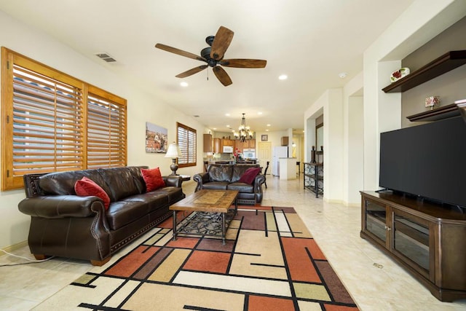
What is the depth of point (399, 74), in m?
2.219
